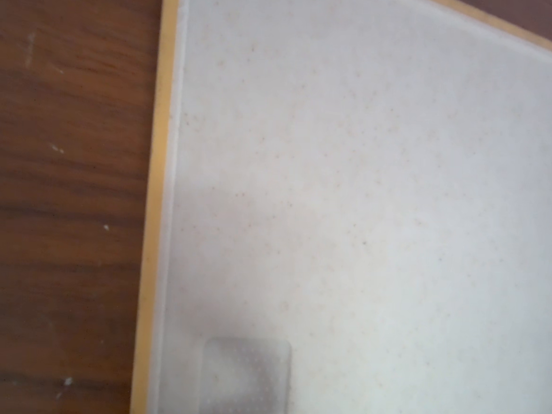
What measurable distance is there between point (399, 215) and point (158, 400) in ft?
0.340

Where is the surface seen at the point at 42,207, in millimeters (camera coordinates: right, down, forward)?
(-64, 0, 80)

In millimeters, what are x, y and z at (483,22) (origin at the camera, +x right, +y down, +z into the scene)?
(82, -68, 160)

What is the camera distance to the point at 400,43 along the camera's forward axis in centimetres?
14.0

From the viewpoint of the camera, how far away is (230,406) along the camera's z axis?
92 mm

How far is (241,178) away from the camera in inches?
4.11

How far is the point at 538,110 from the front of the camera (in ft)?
0.557

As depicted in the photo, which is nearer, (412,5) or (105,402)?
(105,402)

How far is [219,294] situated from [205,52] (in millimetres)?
71

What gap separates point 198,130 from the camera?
0.101m

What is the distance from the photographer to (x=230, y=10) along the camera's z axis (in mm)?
110

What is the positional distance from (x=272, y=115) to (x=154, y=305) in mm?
69

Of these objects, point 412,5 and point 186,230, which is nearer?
point 186,230

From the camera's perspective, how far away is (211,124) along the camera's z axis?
0.337 ft

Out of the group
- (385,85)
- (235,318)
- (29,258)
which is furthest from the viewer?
(385,85)

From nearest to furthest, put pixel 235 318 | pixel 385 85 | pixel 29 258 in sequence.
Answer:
pixel 29 258
pixel 235 318
pixel 385 85

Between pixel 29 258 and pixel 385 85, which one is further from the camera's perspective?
pixel 385 85

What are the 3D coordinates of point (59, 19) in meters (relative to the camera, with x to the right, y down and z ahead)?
(-0.061, -0.049, 0.088)

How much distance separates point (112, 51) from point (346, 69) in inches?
3.11

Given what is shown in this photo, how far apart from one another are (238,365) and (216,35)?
0.097 metres

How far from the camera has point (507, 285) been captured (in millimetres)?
149

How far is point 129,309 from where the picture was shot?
8.6cm

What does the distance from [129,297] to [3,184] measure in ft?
0.145
